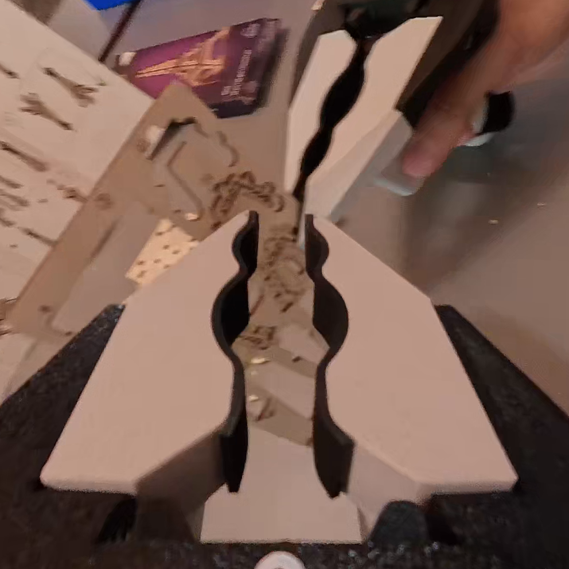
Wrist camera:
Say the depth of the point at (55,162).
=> 0.377 m
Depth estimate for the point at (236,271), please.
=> 0.106 m
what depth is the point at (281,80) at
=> 0.375 m
